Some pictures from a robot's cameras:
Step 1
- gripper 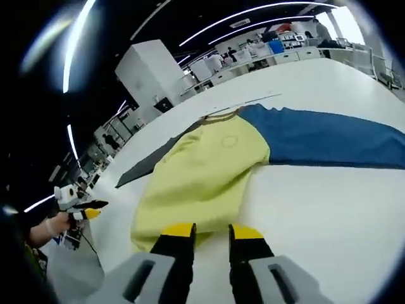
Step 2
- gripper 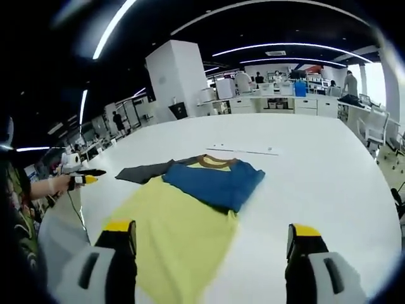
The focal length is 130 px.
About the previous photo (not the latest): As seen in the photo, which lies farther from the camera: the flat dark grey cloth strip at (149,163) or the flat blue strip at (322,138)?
The flat dark grey cloth strip

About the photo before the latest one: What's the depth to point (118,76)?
Roughly 91.2 inches

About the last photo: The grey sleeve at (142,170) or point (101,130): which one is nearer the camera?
The grey sleeve at (142,170)

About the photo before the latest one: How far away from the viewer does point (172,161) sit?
Roughly 11.6 inches

